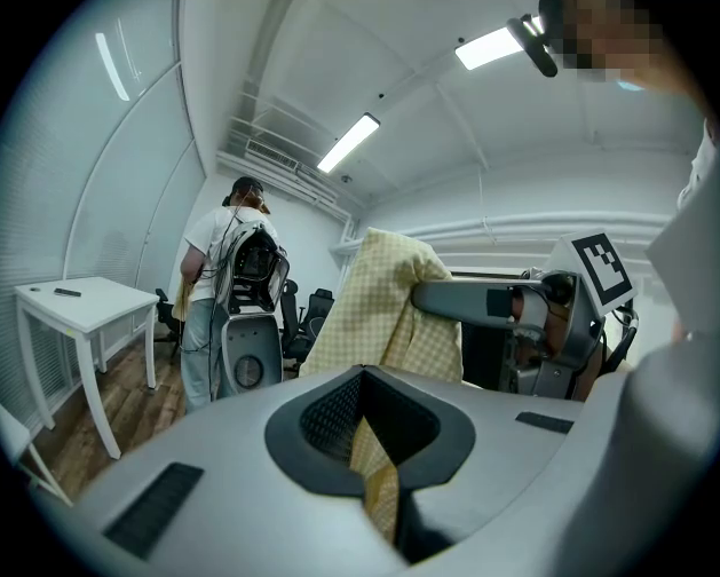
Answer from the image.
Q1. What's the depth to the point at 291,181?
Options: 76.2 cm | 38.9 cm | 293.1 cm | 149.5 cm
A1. 293.1 cm

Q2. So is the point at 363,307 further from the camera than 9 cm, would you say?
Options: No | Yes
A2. Yes

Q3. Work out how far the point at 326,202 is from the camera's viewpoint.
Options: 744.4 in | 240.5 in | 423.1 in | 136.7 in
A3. 136.7 in

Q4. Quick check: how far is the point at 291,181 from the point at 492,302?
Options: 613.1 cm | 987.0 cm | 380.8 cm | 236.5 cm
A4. 380.8 cm

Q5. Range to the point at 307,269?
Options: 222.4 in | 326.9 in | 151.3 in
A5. 151.3 in

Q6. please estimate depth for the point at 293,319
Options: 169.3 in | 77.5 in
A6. 77.5 in

